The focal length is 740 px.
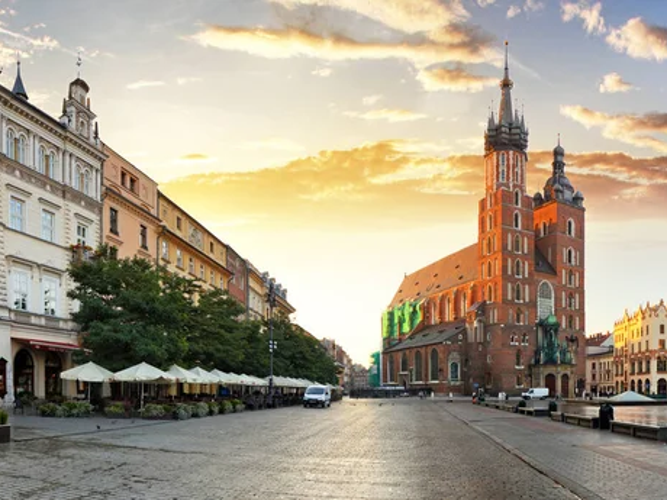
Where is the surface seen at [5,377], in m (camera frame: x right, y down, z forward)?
(-16.01, 6.22, 36.10)

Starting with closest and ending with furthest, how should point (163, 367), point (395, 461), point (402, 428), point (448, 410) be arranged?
point (395, 461)
point (402, 428)
point (163, 367)
point (448, 410)

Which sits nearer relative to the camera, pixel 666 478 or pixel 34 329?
pixel 666 478

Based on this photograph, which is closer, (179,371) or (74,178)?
(179,371)

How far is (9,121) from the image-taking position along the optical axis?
125 feet

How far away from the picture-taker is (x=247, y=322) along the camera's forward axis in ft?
206

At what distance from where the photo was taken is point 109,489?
12044 mm

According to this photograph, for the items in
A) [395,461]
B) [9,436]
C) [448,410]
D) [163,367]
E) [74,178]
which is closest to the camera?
[395,461]

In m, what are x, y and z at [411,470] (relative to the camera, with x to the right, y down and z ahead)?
(1.60, 4.54, 15.18)

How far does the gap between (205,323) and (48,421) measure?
17220 mm

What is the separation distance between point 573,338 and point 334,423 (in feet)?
175

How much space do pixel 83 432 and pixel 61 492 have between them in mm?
12907

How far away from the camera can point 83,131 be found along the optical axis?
151ft

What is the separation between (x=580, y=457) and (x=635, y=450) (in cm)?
259

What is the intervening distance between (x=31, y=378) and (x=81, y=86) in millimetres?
18629

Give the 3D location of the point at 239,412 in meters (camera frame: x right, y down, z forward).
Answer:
(-5.71, 9.92, 45.11)

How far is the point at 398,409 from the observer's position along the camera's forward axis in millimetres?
55432

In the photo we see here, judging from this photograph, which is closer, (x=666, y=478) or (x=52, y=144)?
(x=666, y=478)

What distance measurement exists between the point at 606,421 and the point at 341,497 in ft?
59.7

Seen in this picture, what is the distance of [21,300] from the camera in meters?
38.4

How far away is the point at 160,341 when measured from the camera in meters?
35.7

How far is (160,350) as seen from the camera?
34752mm

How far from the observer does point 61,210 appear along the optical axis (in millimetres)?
42217
